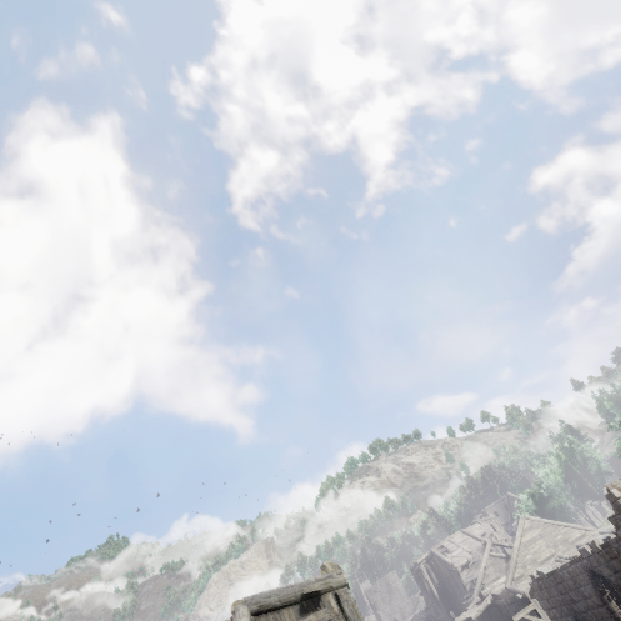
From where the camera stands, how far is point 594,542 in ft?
56.5

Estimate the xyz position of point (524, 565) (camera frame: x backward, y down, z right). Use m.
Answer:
(-30.65, 18.72, 15.76)

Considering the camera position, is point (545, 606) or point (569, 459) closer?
point (545, 606)

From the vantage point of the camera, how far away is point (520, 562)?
1211 inches

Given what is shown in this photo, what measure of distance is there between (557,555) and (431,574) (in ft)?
90.5

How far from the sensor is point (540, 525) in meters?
32.1

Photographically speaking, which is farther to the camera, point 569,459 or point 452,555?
point 452,555

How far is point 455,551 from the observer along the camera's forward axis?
1895 inches

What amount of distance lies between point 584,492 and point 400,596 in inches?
1857

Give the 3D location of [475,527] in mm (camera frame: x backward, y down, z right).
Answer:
(-51338, 26873, 20492)

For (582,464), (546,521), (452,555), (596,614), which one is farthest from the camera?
(452,555)

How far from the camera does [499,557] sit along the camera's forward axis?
42.9 m

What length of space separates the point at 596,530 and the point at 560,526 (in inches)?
102

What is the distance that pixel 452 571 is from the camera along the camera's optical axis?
46094mm

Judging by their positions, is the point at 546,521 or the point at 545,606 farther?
the point at 546,521

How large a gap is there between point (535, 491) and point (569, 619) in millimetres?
26189

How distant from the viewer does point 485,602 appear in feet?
108

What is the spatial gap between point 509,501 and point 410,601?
28.1 m

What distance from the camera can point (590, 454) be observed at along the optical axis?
4346cm

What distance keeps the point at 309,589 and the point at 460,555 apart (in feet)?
152

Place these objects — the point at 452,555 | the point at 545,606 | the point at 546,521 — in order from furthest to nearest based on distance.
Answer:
the point at 452,555 → the point at 546,521 → the point at 545,606

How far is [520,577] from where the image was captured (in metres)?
30.2

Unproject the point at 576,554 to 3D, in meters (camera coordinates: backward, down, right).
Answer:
(-18.96, 11.06, 12.15)
